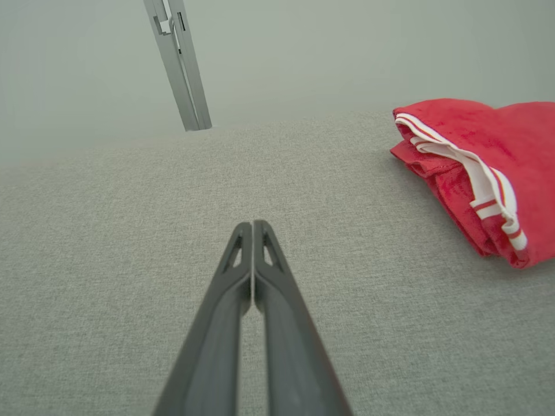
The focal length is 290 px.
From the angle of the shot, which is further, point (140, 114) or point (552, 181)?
point (140, 114)

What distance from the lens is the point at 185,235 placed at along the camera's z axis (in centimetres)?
25.9

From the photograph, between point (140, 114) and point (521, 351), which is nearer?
point (521, 351)

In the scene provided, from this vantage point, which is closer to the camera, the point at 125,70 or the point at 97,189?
the point at 97,189

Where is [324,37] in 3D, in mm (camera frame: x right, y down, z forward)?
(100, -371, 630)

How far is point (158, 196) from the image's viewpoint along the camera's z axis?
0.302m

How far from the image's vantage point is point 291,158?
343 millimetres

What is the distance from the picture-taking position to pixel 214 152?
0.369 meters

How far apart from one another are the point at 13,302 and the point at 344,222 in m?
0.294

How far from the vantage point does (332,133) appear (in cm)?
39.0

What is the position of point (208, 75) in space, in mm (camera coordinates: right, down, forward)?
(-164, -315, 658)

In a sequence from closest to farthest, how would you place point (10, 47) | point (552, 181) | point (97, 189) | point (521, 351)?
point (521, 351) < point (552, 181) < point (97, 189) < point (10, 47)

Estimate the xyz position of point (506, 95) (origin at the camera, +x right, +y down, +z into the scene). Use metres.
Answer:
(0.557, -0.277, 0.752)

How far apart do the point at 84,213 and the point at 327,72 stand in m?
0.600

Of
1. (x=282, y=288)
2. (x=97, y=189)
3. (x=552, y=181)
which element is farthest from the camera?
(x=97, y=189)

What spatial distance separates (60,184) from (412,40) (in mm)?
737

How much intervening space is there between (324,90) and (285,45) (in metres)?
0.139

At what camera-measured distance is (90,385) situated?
0.173 metres

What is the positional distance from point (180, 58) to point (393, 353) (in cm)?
68.6

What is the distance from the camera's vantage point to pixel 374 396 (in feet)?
0.558

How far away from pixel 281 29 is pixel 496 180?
0.559 metres

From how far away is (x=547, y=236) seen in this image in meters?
0.197

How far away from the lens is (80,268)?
23.5 cm
